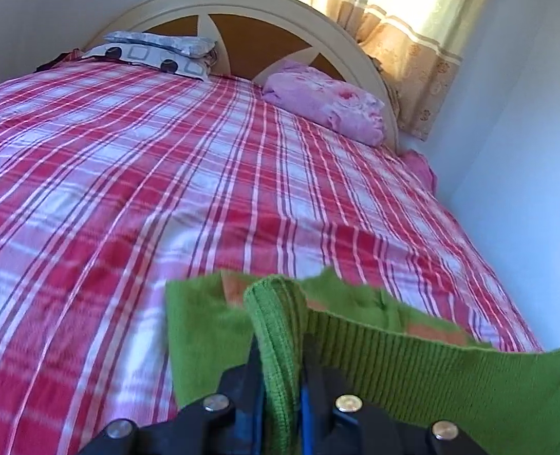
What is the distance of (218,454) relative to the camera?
58 millimetres

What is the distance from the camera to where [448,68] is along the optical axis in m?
1.498

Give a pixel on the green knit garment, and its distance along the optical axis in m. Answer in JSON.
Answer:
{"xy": [446, 385], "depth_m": 0.137}

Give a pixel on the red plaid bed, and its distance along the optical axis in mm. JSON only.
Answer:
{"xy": [87, 221], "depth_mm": 303}

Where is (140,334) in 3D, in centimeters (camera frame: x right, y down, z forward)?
(-11.4, 8.4, 22.6)

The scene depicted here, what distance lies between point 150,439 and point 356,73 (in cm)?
175.1

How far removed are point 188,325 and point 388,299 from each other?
0.264m

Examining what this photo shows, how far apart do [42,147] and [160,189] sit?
8.97 inches

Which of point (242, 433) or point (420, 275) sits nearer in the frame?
point (242, 433)

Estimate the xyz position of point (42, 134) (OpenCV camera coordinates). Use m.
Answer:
(-0.410, -0.175, 0.418)

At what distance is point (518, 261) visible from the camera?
4.258 feet

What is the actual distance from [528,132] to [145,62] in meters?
2.043

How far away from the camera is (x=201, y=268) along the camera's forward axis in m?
0.319

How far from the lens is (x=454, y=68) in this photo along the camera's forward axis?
149.1 centimetres

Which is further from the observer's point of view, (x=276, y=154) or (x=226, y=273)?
(x=276, y=154)

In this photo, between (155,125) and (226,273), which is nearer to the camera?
(226,273)

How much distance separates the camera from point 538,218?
4.052ft

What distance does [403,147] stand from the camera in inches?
69.27

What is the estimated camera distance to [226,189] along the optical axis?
483mm
